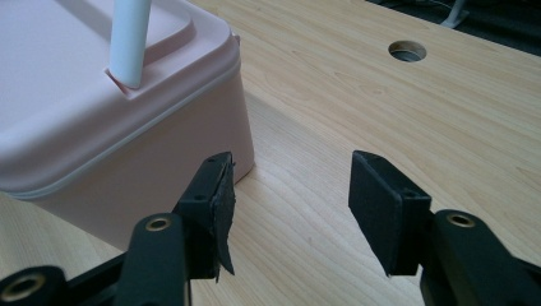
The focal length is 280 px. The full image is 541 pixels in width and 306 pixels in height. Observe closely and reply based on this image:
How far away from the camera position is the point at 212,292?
225 millimetres

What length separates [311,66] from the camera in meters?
0.377

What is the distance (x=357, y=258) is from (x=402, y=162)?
110 millimetres

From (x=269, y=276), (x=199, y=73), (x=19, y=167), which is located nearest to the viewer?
(x=19, y=167)

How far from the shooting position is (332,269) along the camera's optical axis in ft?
0.745

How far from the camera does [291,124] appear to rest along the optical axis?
0.321 m

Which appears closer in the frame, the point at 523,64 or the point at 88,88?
the point at 88,88

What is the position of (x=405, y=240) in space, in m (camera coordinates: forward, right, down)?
(0.073, 0.036, 0.023)

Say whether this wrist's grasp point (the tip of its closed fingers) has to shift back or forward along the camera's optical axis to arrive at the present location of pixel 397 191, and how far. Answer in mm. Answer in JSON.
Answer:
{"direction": "back", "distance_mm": 40}

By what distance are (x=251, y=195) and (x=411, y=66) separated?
0.271 m

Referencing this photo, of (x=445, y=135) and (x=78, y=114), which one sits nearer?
(x=78, y=114)

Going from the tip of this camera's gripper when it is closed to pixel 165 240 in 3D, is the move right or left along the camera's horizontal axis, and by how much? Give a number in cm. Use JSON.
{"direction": "left", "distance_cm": 3.2}

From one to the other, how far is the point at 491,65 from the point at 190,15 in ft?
1.233

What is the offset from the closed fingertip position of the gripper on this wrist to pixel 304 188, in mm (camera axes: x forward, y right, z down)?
(159, 25, 28)

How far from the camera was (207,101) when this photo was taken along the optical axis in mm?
184

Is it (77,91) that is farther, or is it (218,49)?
(218,49)

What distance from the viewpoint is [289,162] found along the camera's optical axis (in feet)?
0.952

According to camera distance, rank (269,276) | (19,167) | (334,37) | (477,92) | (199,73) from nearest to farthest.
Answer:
(19,167), (199,73), (269,276), (477,92), (334,37)

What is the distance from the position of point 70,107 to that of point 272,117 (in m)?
0.218

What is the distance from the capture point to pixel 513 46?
1.362 meters

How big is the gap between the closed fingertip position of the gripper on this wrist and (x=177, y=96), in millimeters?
94

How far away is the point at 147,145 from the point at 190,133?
31mm

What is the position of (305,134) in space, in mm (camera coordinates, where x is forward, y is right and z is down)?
(310, 40, -20)

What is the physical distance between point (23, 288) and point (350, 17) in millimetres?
492

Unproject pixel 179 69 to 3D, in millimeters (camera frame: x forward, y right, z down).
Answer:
(163, -54, -49)

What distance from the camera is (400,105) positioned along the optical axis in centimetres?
32.4

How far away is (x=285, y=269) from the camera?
230mm
